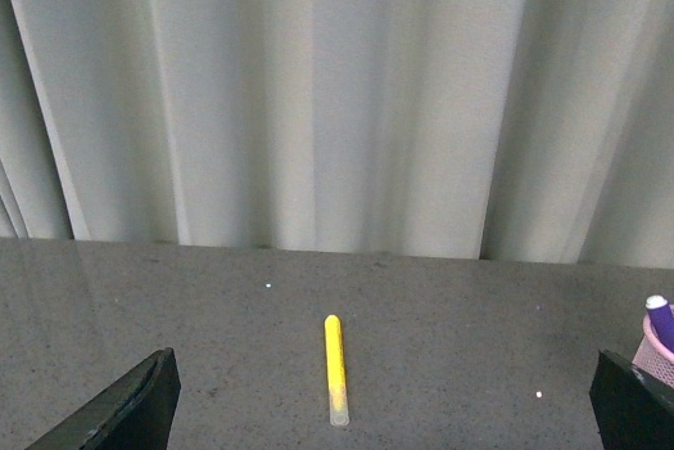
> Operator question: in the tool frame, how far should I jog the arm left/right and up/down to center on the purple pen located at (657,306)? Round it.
10 inches right; 6 inches down
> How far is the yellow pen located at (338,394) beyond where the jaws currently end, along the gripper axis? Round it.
10 inches
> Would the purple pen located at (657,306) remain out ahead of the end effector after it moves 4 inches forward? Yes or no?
Yes
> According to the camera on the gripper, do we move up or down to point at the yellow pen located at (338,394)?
Down
